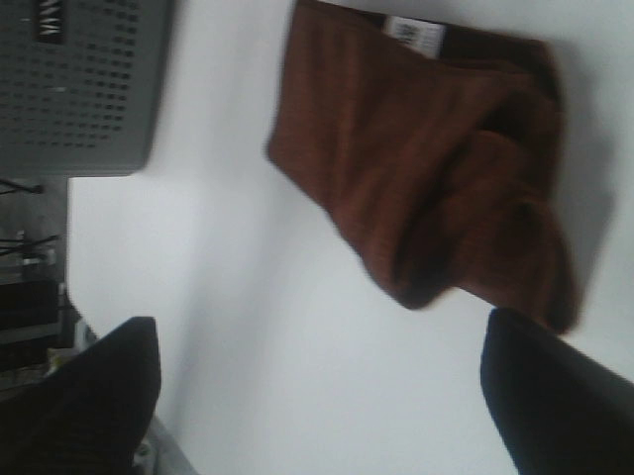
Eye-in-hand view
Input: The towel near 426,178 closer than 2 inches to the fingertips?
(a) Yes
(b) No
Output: b
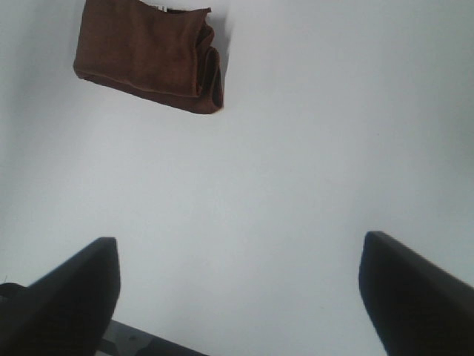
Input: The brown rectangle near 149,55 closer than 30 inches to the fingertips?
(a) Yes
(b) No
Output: a
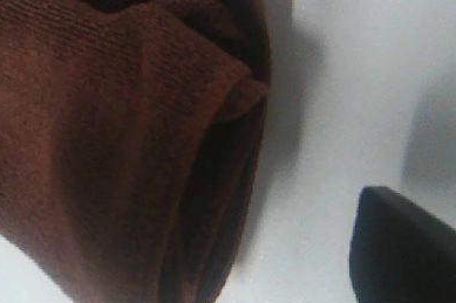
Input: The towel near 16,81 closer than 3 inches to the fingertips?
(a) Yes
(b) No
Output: a
